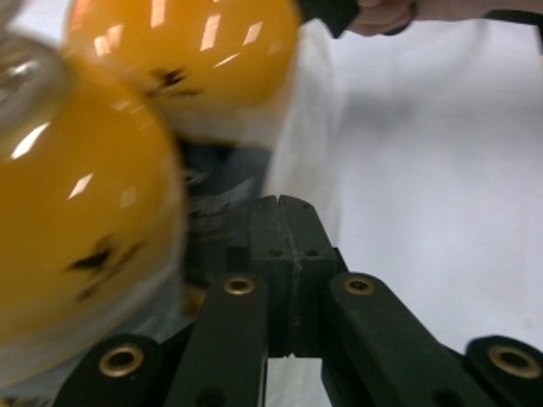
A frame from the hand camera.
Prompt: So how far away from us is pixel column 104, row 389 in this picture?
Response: Roughly 49 mm from the viewpoint.

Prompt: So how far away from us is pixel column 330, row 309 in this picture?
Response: Roughly 72 mm from the viewpoint.

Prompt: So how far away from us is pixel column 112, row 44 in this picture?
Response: Roughly 75 mm from the viewpoint.

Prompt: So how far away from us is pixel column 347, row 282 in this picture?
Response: Roughly 74 mm from the viewpoint.

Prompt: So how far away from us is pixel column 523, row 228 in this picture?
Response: Roughly 230 mm from the viewpoint.

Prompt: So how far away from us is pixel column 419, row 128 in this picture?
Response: Roughly 283 mm from the viewpoint.

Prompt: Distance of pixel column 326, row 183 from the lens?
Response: Looks like 239 mm.

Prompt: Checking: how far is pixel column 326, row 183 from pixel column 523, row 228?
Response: The distance is about 118 mm.

